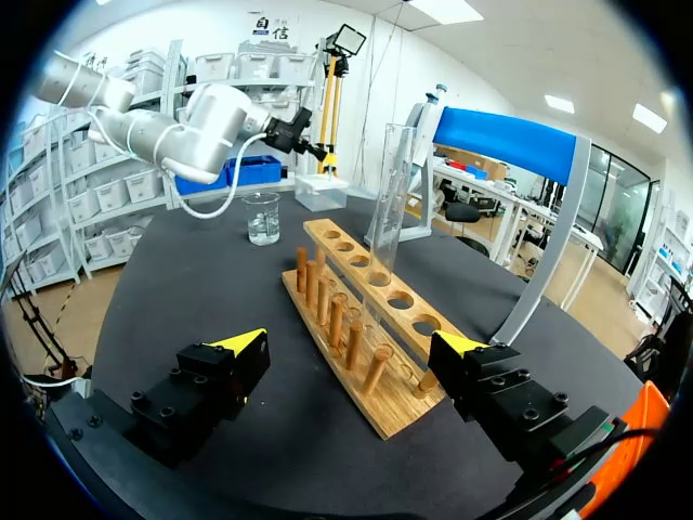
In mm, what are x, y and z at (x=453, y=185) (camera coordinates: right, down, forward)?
(1474, -971, 2970)

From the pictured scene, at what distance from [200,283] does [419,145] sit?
0.38 m

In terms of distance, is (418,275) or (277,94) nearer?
(418,275)

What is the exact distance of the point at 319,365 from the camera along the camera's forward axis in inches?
8.01

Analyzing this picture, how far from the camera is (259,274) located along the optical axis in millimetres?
319

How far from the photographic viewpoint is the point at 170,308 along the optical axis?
0.23 metres

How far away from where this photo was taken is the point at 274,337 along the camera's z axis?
227 millimetres

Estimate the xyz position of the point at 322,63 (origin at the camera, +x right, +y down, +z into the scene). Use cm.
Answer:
(-23.8, -155.9, 138.8)

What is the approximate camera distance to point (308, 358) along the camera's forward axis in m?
0.21

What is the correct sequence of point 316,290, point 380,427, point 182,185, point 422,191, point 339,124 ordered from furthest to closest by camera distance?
point 339,124
point 182,185
point 422,191
point 316,290
point 380,427

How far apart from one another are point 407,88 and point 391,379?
323.9cm

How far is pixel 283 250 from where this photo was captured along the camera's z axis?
15.08 inches

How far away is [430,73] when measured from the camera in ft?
7.80

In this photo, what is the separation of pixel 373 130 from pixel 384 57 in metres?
1.02

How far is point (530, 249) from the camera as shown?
243.2 cm

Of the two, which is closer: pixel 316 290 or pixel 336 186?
pixel 316 290

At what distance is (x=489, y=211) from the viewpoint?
3260 millimetres

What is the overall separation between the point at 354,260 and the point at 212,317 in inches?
7.35

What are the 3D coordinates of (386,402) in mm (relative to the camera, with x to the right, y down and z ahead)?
(29, 125, 160)

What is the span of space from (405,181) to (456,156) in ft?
11.04

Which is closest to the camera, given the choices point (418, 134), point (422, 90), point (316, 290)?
point (316, 290)

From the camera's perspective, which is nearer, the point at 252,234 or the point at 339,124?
the point at 252,234

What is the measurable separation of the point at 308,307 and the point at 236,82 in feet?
5.68
